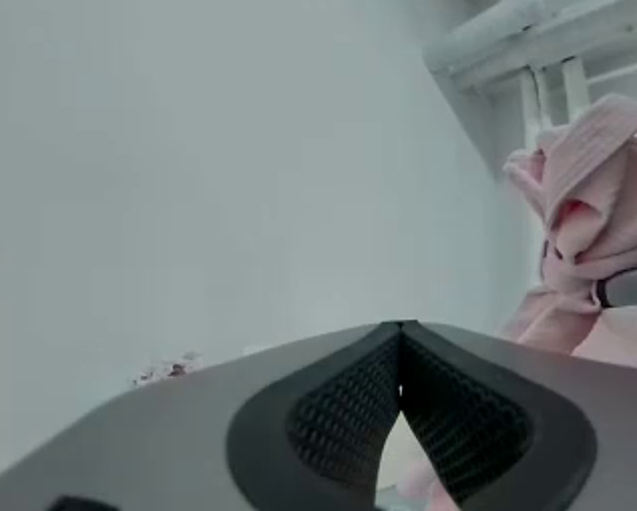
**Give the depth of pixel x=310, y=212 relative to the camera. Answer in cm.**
89.9

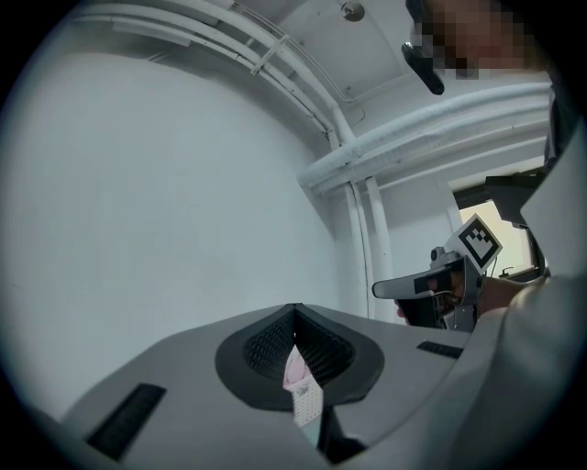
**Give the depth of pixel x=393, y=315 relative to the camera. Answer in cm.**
80.8

